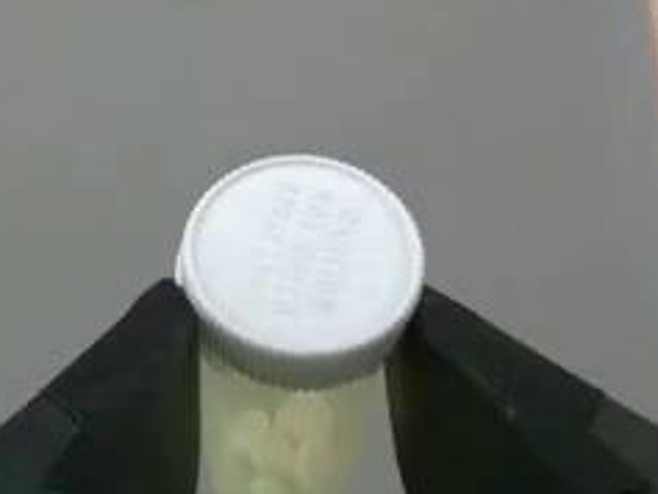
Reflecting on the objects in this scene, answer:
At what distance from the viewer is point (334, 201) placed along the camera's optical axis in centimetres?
9.5

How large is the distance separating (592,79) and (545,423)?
0.19 metres

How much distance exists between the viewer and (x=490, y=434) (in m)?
0.08

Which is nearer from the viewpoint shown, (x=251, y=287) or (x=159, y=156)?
(x=251, y=287)

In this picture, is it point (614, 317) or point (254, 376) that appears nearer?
point (254, 376)

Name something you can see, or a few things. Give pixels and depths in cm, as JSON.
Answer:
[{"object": "whitish-yellow bottle", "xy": [287, 323], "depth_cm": 8.8}]

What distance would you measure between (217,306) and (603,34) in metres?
0.20

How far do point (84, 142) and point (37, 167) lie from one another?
13mm

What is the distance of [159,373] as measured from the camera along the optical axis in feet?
0.26

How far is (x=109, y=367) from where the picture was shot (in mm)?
80

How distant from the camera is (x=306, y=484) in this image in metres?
0.11

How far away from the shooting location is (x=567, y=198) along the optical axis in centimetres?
22.6

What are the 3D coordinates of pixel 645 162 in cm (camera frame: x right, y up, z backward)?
(7.8, 2.2, -23.6)

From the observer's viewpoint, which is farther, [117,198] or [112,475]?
[117,198]

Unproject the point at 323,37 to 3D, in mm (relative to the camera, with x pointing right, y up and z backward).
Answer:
(-2, 57, -241)

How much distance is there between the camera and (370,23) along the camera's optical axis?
246 millimetres

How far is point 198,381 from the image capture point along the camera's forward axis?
0.09 metres

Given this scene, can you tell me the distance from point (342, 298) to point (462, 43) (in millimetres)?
172
